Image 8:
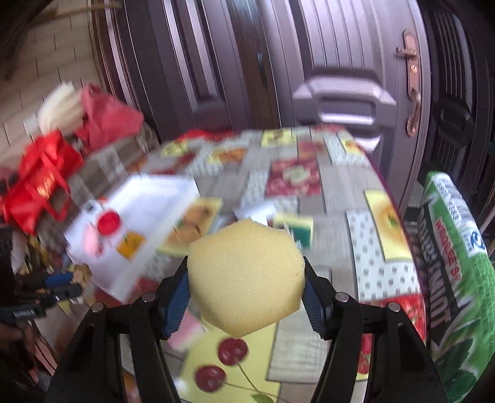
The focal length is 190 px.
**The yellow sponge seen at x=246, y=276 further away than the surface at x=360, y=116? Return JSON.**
{"answer": false}

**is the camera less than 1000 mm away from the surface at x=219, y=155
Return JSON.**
{"answer": true}

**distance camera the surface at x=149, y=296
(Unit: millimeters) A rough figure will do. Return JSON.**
{"answer_mm": 72}

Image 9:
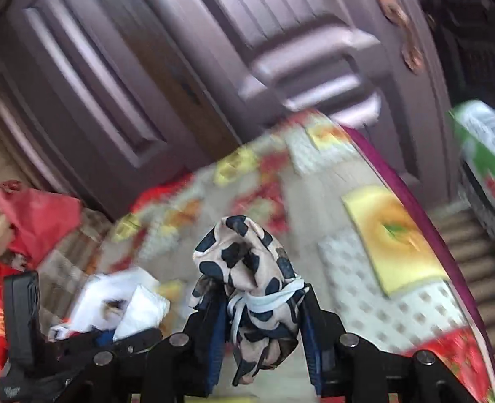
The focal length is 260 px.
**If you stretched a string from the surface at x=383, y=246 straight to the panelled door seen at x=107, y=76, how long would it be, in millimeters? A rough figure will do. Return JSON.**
{"answer_mm": 1040}

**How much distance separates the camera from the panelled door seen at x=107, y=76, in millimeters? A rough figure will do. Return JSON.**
{"answer_mm": 814}

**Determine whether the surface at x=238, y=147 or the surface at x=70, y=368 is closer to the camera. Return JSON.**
{"answer": "surface at x=70, y=368"}

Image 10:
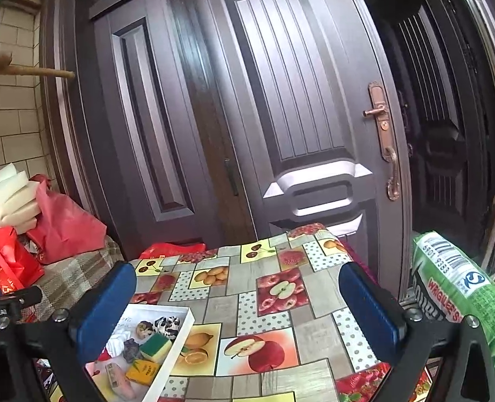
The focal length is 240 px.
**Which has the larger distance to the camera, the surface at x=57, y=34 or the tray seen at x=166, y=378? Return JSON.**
{"answer": "surface at x=57, y=34"}

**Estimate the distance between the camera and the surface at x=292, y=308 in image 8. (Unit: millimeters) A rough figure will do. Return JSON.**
{"answer_mm": 94}

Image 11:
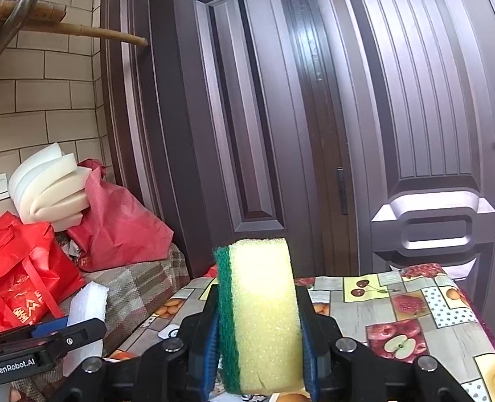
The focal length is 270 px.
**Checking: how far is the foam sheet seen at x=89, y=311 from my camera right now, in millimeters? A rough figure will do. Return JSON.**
{"answer_mm": 198}

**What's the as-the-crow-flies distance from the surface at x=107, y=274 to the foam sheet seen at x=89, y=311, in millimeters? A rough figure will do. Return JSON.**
{"answer_mm": 609}

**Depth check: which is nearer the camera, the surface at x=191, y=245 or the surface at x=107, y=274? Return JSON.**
{"answer": "surface at x=107, y=274"}

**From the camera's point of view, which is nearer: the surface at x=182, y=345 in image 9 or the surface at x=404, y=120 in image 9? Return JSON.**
{"answer": "surface at x=182, y=345 in image 9"}

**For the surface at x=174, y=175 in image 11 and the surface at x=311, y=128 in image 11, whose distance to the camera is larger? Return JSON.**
{"answer": "surface at x=174, y=175 in image 11"}

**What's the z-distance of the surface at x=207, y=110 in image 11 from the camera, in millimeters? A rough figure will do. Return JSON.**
{"answer_mm": 1055}

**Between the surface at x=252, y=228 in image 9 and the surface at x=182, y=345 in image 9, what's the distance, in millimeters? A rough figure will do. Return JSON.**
{"answer_mm": 55}

